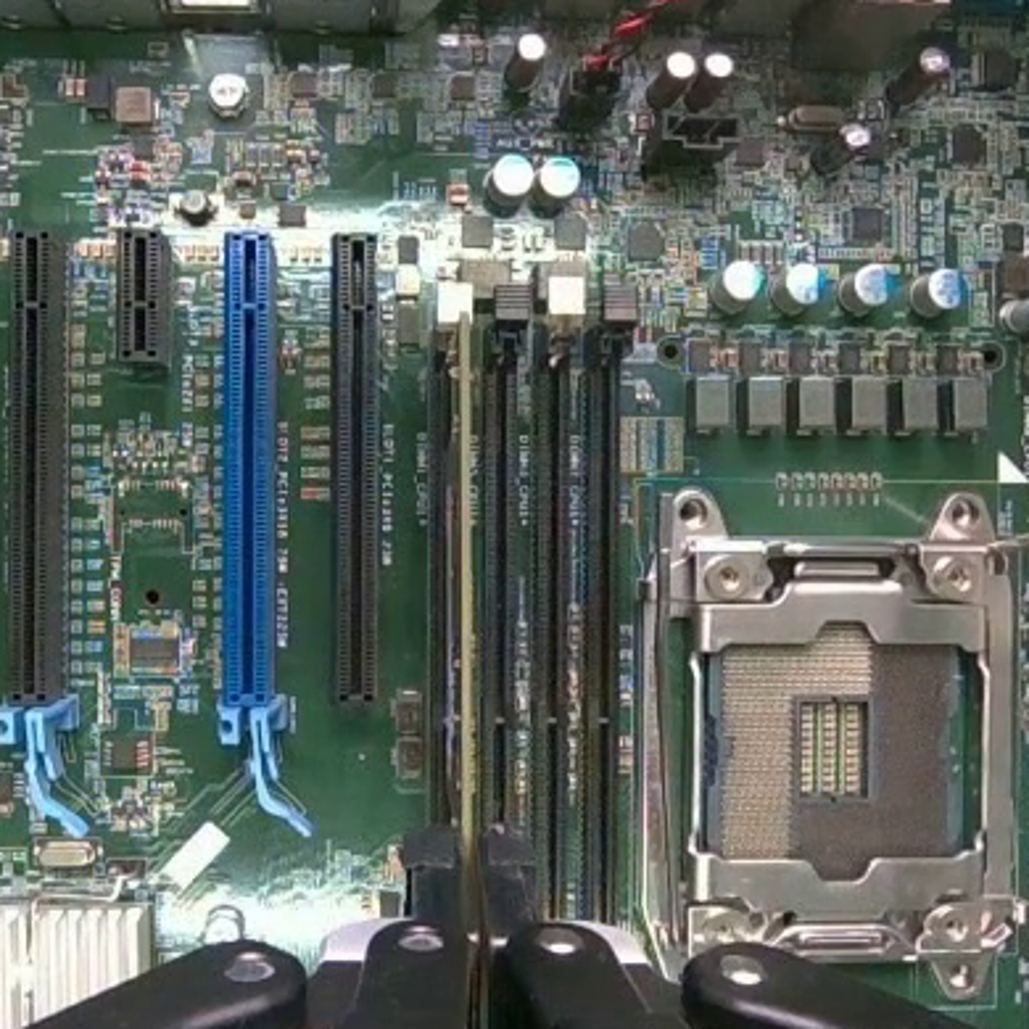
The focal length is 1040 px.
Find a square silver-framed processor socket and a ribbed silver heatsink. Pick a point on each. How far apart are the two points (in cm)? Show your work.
Square silver-framed processor socket: at (842, 734), depth ~ 20.6 cm
Ribbed silver heatsink: at (30, 974), depth ~ 19.5 cm
Offset across the image ~ 16.4 cm
Depth offset = 20.6 - 19.5 = 1.1 cm
Total distance = sqrt(offset across the image**2 + depth offset**2) = sqrt(16.4**2 + 1.1**2) = 16.4 cm
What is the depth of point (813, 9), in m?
0.196
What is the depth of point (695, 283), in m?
0.209
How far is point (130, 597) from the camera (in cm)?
20.5
